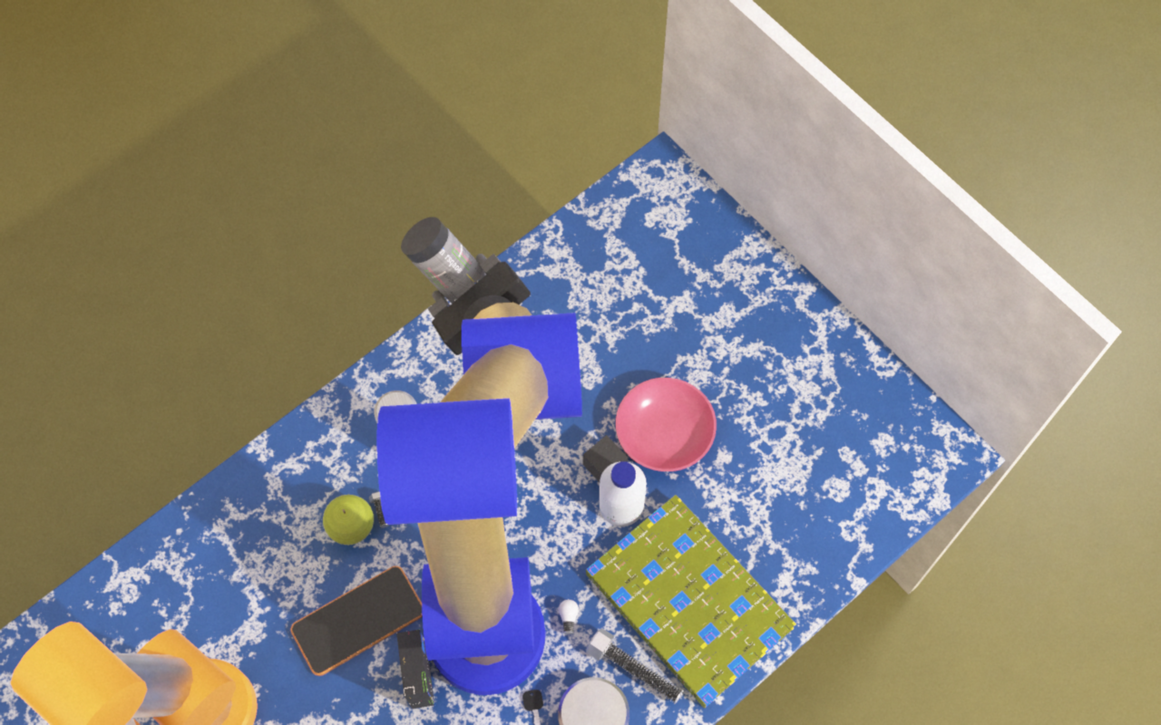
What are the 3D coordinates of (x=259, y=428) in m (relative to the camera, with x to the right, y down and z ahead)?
(-0.577, 0.118, 2.616)

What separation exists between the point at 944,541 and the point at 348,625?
941 millimetres

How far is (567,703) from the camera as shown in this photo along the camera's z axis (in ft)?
5.67

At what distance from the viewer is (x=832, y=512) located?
6.088 ft

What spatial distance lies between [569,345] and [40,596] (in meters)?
1.43

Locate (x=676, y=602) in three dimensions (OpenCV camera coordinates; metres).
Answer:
(0.117, 0.295, 1.786)

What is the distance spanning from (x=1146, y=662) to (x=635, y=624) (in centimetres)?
111.8

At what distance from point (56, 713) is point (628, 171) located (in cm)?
107.3

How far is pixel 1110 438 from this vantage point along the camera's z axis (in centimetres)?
259.8

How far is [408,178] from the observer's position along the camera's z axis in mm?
2821

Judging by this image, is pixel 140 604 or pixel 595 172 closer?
pixel 140 604

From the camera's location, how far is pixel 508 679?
173.9cm

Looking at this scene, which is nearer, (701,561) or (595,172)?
(701,561)

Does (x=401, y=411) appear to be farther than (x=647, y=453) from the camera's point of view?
No

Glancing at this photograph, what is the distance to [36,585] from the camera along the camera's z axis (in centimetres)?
250.3

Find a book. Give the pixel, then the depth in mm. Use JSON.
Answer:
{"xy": [690, 600], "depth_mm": 1787}

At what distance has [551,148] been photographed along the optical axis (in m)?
2.85

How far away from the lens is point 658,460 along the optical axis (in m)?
1.88
